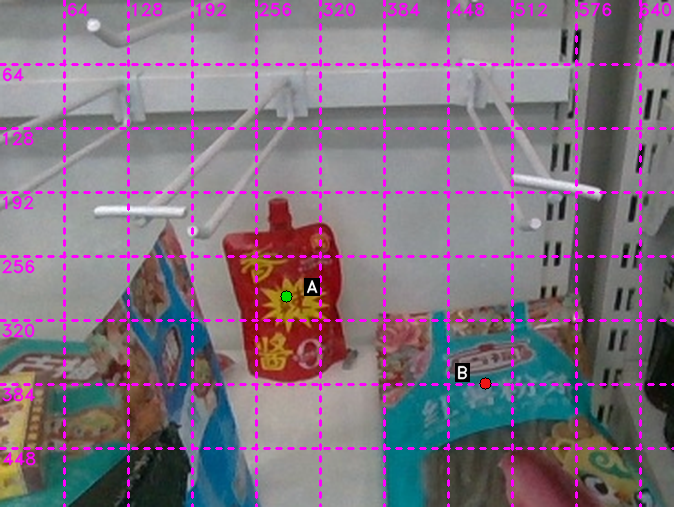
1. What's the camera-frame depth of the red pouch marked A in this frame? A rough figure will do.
About 67 centimeters
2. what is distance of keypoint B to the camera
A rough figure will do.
About 60 centimeters
